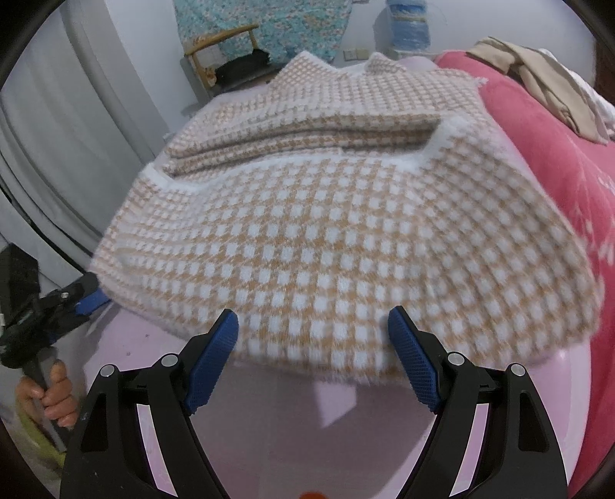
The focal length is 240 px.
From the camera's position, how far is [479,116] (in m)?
0.152

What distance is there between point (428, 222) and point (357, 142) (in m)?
0.107

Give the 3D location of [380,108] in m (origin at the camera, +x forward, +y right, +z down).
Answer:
(0.195, 0.065, -0.144)

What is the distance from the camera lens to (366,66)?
0.318m

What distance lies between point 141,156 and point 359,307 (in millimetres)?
1697

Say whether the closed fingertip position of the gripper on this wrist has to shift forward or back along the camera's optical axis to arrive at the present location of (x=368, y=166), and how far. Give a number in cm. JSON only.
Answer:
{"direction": "forward", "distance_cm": 3.0}

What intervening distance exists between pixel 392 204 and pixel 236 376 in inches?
5.84

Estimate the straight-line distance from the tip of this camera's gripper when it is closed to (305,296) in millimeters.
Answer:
17

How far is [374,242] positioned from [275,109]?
0.227 meters

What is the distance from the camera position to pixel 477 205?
0.118 metres

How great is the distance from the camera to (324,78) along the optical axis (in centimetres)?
31.3

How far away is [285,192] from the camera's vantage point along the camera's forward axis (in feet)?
0.496

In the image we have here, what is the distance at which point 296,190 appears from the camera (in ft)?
0.494

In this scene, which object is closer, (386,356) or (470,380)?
(470,380)

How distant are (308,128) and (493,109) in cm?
26.2

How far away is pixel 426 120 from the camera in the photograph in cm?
16.4

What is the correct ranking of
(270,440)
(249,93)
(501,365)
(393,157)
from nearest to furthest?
(501,365) < (270,440) < (393,157) < (249,93)

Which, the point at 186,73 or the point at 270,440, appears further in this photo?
the point at 186,73

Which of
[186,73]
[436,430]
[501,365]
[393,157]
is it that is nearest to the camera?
[436,430]

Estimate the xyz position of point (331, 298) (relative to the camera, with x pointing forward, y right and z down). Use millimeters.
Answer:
(121, 9, 23)

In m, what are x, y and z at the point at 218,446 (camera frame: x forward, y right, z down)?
(0.106, -0.062, 0.125)

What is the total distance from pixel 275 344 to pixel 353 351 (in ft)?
0.134

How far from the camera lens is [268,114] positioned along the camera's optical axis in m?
0.245

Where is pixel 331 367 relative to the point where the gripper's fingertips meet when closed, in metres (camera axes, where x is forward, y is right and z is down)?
(-0.018, 0.007, 0.022)

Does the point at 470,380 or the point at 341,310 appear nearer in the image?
the point at 470,380

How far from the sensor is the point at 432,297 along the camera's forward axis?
0.384 ft

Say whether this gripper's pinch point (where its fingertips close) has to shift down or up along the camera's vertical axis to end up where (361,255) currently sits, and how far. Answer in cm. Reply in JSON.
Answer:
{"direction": "up", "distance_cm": 3.6}
